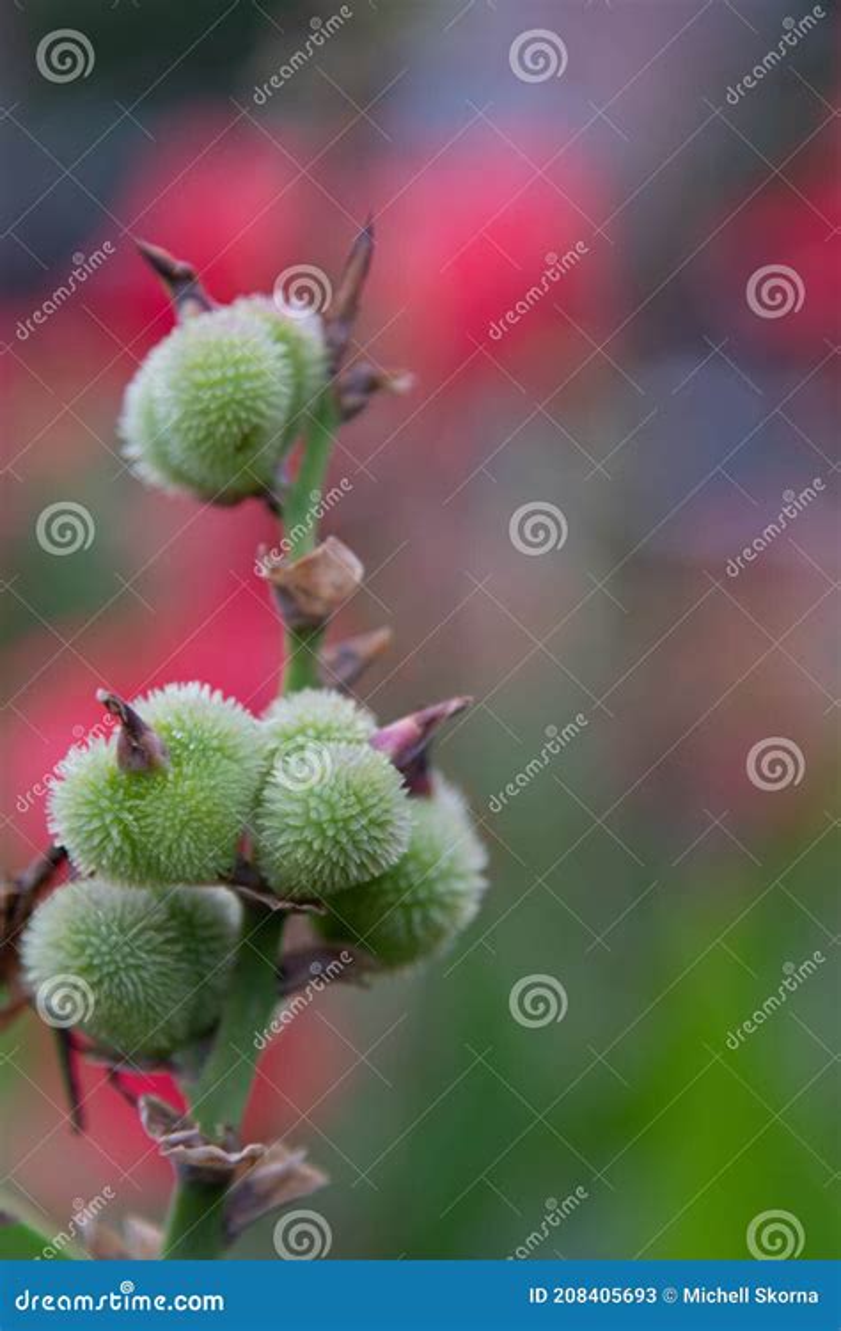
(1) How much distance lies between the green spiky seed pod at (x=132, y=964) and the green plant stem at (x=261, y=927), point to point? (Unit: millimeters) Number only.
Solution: 17
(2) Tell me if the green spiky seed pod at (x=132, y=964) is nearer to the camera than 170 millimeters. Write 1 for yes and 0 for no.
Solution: 0
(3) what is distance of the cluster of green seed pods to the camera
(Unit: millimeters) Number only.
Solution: 301
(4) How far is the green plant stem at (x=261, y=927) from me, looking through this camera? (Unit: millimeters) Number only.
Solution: 312
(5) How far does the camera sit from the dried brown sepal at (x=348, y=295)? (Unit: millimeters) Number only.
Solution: 319
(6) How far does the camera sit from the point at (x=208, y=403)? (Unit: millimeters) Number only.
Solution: 322
